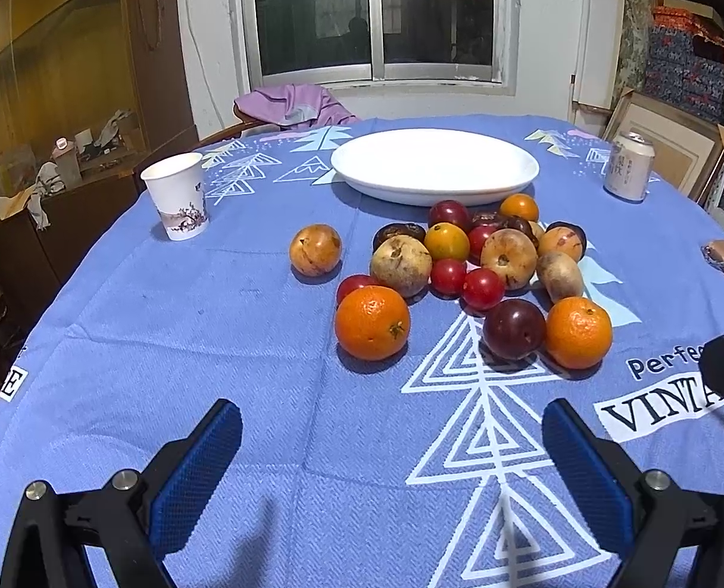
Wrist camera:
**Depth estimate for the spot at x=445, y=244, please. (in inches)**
~10.9 in.

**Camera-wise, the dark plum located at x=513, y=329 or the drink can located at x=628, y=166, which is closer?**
The dark plum.

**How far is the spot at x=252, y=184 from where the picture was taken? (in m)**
~0.490 m.

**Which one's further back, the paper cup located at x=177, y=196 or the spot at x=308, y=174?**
The spot at x=308, y=174.

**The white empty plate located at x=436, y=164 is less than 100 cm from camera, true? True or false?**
True.

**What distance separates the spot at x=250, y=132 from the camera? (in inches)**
~46.9 in.

